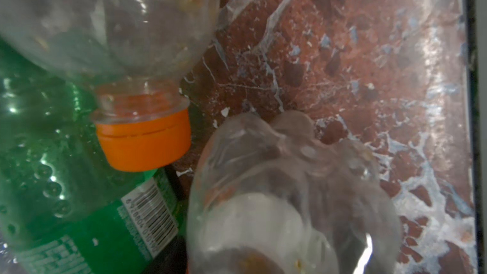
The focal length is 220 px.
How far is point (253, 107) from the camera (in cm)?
10.1
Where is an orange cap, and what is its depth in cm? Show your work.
Pixel: (141, 146)
Edges: (142, 122), (150, 169)
Span in pixels = sqrt((150 - 142)**2 + (169 - 122)**2) = 48 px
Real span ~ 1.6 cm
Distance from the camera = focal length * real span / span in pixels = 220 * 1.6 / 48 = 7.3 cm
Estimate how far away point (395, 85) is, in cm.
8.1
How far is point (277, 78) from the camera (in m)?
0.093
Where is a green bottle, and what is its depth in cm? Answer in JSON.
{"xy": [88, 219], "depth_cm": 8.5}
